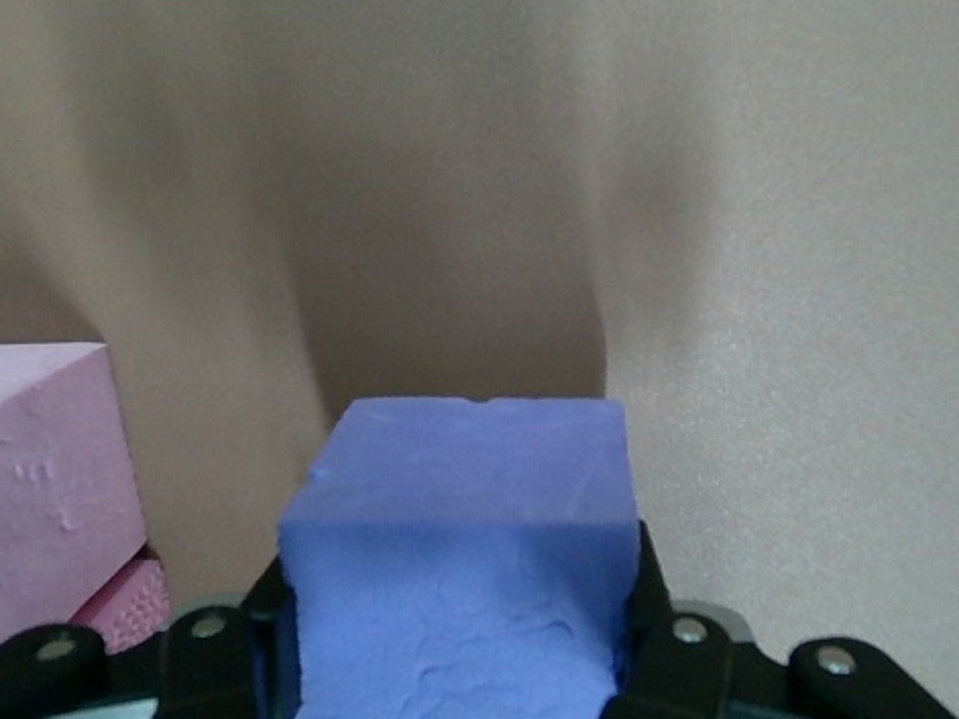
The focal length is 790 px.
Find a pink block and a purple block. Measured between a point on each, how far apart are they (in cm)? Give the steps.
Pink block: at (3, 510), depth: about 17.0 cm
Purple block: at (461, 534), depth: about 12.2 cm
Offset in the image plane: about 10.4 cm
Depth offset = 17.0 - 12.2 = 4.8 cm
Total distance = sqrt(offset in the image plane^2 + depth offset^2) = sqrt(10.4^2 + 4.8^2) = 11.5 cm
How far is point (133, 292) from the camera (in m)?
0.198
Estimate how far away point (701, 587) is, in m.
0.206
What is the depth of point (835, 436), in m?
0.191
